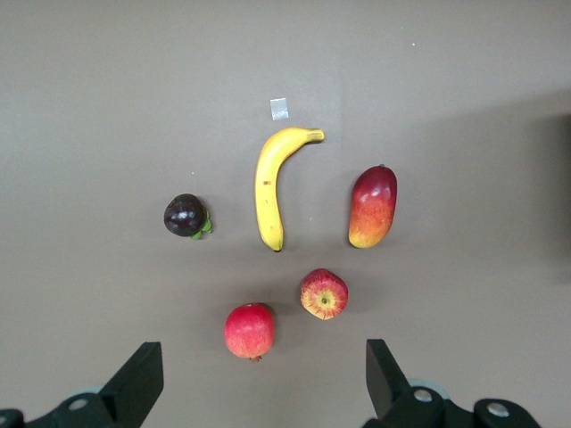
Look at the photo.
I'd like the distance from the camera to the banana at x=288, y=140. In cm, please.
I'd say 48.7 cm.
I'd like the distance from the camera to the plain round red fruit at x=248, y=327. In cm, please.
I'd say 49.7 cm.
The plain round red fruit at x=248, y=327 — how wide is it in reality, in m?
roughly 0.073 m
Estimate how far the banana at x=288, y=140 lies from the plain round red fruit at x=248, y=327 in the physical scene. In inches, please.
Close to 10.8 in.
